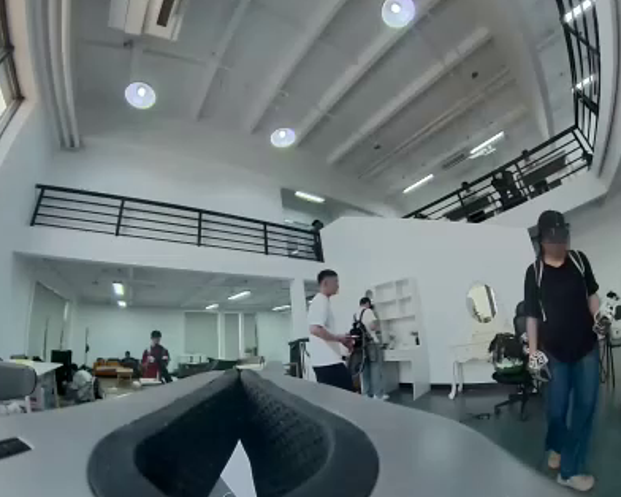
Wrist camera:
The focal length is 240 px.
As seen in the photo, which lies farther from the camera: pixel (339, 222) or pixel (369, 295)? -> pixel (339, 222)
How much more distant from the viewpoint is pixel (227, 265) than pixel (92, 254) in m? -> ~1.5 metres
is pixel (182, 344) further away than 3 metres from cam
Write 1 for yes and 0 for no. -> 1
